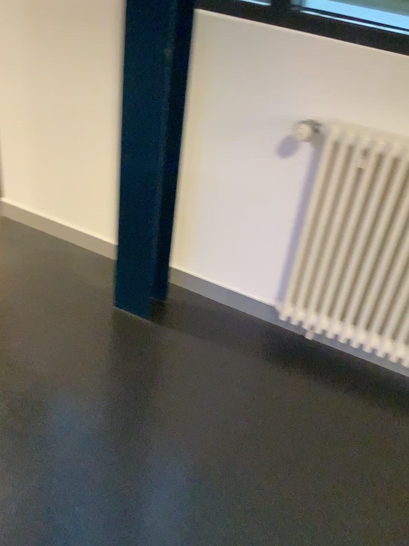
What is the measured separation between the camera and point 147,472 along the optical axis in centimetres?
155

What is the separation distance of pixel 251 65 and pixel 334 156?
1.31ft

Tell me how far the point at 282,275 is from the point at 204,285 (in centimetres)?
37

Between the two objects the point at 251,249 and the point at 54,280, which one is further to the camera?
the point at 54,280

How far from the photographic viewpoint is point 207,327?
214 cm

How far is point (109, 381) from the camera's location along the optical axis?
1815 millimetres

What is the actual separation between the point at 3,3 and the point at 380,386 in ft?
6.62

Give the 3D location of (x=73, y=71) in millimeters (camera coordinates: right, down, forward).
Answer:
(-507, -777, 2135)

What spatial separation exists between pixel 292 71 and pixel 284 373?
1.03m

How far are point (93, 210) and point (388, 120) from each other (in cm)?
131

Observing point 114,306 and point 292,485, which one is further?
point 114,306

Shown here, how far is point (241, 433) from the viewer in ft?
5.61

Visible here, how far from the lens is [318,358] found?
6.78ft

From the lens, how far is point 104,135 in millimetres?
2218

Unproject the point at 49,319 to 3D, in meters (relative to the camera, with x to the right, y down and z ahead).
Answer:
(-0.57, 0.17, 2.04)

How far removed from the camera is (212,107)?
192cm

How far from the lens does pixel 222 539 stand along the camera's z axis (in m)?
1.41

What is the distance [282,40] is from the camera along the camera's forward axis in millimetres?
1700

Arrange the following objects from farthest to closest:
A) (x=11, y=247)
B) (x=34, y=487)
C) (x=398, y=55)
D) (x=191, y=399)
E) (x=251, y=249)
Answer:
(x=11, y=247), (x=251, y=249), (x=191, y=399), (x=398, y=55), (x=34, y=487)

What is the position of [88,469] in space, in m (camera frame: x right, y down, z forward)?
(-0.32, 0.55, 1.53)

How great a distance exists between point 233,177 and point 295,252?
356 mm

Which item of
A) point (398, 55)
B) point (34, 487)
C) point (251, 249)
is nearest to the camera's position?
point (34, 487)

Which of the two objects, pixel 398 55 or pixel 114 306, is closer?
pixel 398 55
